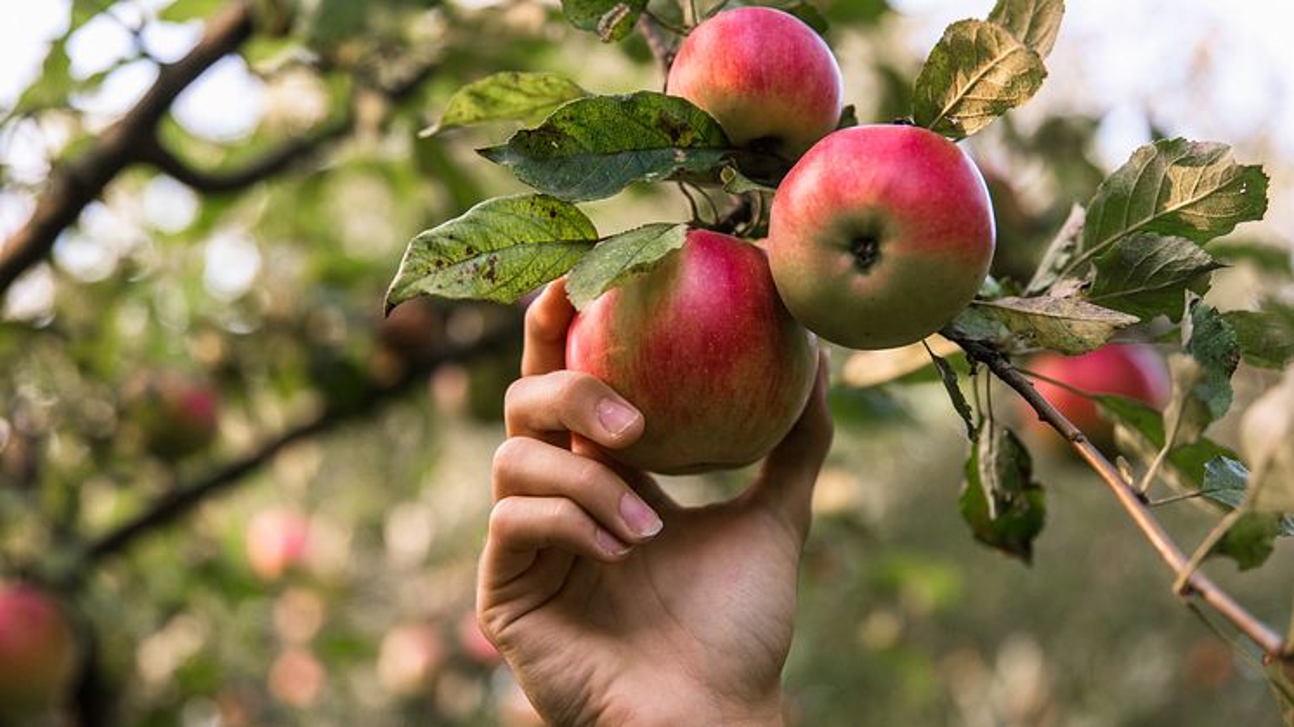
> Find the distance between the leaf with brown spots seen at x=495, y=250 and the camera.
[A] 103.5 cm [B] 9.9 cm [C] 21.6 cm [D] 47.3 cm
D
> Find the distance between the green leaf seen at x=613, y=144 and the camera.
[A] 48.6 cm [B] 83.8 cm
A
> Find the distance between the red apple seen at x=699, y=356 and the camera.
[A] 24.8 cm [B] 12.3 cm [C] 100.8 cm [D] 50.0 cm
D
> Find the distance between the surface at x=1202, y=377 and the camera.
[A] 44.7 cm [B] 97.7 cm
A
> Find the distance between the surface at x=566, y=507 and the camera.
[A] 35.9 cm [B] 52.1 cm
B
> Find the distance between the surface at x=611, y=535 and the camera.
[A] 35.0 cm [B] 52.2 cm [C] 23.5 cm [D] 15.7 cm
B
> Determine the distance from the green leaf seen at x=613, y=144 to the leaf with brown spots seen at x=495, y=250.
[A] 2.6 cm [B] 4.5 cm [C] 1.5 cm [D] 0.8 cm
B
> Estimate depth: the surface at x=807, y=458.
[A] 92.0 cm [B] 64.1 cm
B
